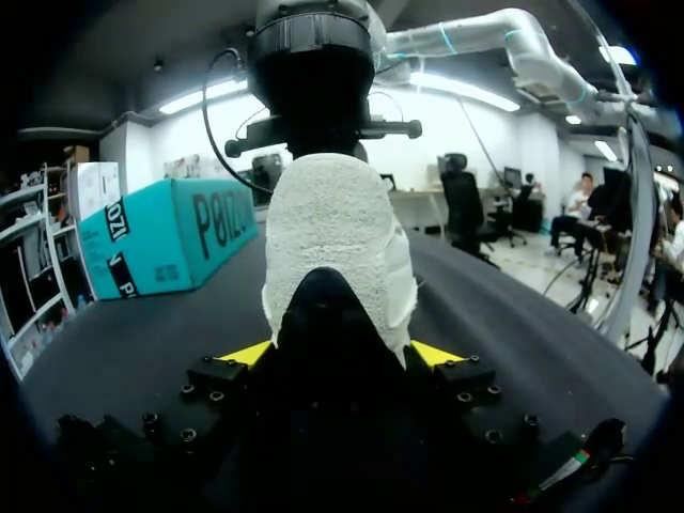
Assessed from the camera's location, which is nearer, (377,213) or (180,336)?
(377,213)

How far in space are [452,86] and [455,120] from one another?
2.019ft

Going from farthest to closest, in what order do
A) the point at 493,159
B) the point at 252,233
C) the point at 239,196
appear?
1. the point at 493,159
2. the point at 252,233
3. the point at 239,196

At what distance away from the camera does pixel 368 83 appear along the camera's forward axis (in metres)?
0.103

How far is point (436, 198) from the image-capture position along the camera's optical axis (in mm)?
2776

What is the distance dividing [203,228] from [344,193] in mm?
310

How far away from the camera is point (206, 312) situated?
20.7 centimetres

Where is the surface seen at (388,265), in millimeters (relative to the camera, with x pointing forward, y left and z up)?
(88, -18, -1)

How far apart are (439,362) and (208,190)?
1.310 ft

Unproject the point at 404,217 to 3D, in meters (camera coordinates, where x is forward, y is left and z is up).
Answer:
(3.341, -0.950, 0.690)

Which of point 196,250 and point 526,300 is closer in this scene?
point 526,300

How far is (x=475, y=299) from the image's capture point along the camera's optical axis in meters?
0.186

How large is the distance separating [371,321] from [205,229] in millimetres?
332

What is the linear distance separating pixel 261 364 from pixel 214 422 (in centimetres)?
3.9

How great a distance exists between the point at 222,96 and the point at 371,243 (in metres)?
3.737

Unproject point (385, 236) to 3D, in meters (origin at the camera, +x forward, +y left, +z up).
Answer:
(0.088, -0.017, 0.010)

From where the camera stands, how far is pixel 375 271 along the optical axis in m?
0.086

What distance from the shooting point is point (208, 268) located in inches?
12.22

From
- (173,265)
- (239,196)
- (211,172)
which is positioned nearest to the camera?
(173,265)

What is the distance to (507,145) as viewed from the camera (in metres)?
3.066

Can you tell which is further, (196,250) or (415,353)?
(196,250)

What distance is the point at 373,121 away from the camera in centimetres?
14.1

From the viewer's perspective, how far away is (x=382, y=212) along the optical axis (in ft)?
0.289
